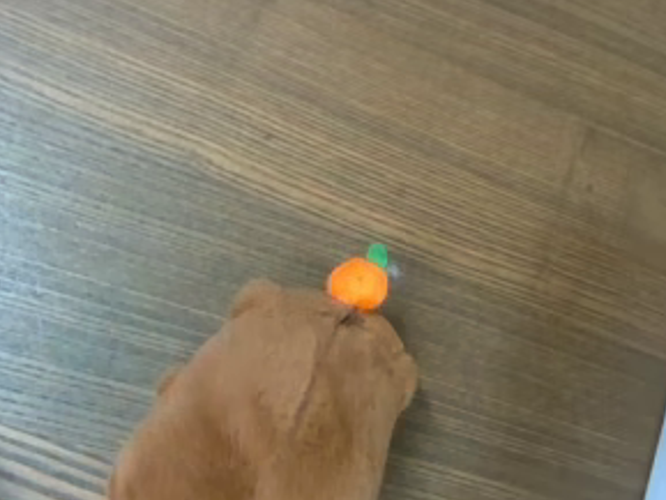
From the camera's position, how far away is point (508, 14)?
378mm

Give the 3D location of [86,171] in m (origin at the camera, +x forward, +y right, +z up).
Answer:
(0.329, -0.097, 0.031)

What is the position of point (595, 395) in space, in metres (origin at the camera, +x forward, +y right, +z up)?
(0.329, 0.121, -0.067)

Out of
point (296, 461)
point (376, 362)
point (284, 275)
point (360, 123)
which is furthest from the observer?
point (360, 123)

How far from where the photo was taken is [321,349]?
0.25 m

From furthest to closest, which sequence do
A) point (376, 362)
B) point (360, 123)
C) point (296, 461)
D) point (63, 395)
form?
point (360, 123) > point (63, 395) > point (376, 362) > point (296, 461)

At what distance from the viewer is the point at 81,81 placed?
0.34 meters

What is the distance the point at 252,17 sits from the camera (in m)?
0.36

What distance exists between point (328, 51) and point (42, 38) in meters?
0.12

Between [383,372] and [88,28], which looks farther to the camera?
[88,28]

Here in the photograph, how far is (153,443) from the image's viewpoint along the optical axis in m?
0.23

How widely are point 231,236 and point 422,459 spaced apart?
12.4 cm

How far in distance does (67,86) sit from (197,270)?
9.3cm

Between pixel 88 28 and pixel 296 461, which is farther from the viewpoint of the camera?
pixel 88 28

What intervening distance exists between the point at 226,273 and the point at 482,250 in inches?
4.46

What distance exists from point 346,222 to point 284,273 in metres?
0.04

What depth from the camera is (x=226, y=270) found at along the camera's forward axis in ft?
1.06

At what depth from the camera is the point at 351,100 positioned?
1.160 ft

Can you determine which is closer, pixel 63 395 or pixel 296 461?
pixel 296 461

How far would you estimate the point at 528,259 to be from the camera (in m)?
0.34

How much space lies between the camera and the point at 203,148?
338 millimetres

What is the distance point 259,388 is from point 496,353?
13.3cm

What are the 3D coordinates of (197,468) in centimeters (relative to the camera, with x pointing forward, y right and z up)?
(22.7, -3.9, -6.4)
